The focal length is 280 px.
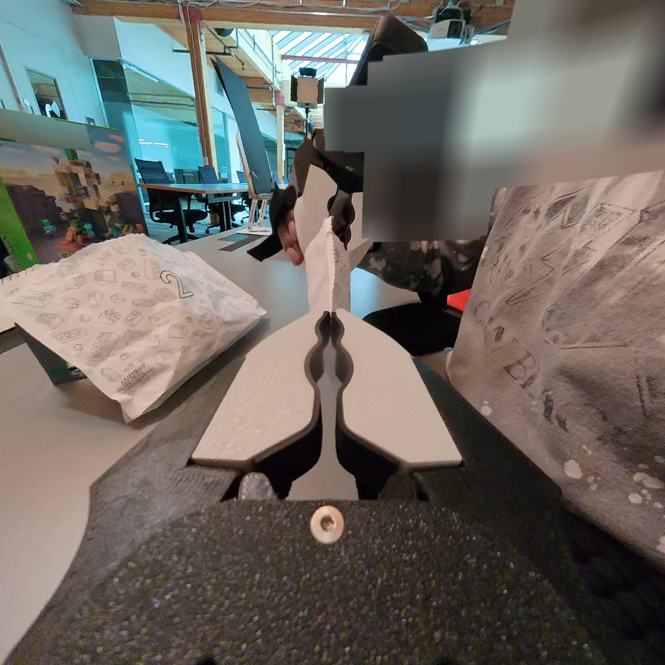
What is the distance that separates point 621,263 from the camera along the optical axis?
0.622 ft

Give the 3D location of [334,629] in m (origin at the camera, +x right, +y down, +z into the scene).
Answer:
(0.000, 0.041, 0.038)

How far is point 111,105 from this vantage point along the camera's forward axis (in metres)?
4.846

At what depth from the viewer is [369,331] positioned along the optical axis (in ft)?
0.358

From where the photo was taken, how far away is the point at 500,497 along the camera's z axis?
58 millimetres

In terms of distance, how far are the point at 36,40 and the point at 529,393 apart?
6900 mm

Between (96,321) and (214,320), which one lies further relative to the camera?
(214,320)

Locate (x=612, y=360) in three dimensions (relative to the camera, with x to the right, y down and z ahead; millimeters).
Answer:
(184, 18, 184)

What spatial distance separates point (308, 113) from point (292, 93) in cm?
21.6

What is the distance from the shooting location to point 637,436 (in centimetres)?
17.5

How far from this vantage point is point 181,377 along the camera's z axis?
0.283 meters

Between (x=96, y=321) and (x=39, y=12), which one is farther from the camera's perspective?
(x=39, y=12)

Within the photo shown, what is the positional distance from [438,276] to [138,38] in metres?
7.360

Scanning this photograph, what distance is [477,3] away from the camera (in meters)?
3.592

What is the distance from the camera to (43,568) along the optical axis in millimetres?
162

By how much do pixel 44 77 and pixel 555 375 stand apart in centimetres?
679.5

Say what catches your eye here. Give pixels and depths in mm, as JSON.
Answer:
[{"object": "table", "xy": [54, 450], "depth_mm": 229}, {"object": "small paper bag", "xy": [328, 277], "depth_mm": 139}, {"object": "big paper bag", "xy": [118, 313], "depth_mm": 281}]

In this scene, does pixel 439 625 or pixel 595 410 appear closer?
pixel 439 625
